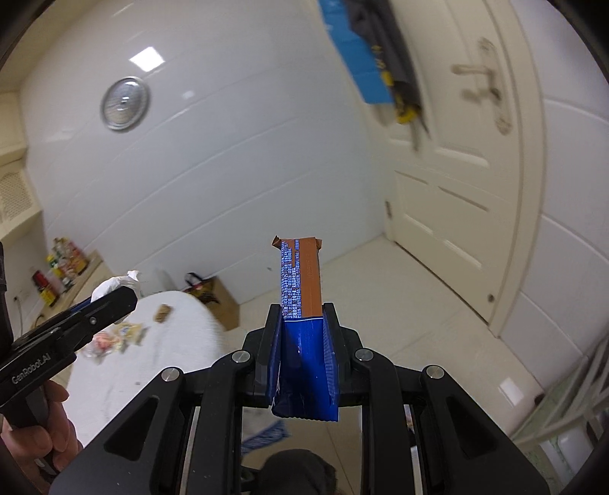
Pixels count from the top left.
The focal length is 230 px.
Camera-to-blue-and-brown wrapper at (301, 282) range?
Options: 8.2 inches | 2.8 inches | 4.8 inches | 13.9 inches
4.8 inches
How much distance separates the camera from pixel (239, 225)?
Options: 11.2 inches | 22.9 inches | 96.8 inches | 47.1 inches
47.1 inches
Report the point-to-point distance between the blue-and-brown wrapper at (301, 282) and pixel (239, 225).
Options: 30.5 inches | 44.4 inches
44.4 inches
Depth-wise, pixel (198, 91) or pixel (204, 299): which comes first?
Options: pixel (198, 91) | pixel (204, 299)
pixel (198, 91)
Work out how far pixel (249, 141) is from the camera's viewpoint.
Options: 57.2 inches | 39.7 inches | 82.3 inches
39.7 inches
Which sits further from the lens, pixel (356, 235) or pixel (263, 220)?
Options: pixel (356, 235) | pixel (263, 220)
pixel (356, 235)
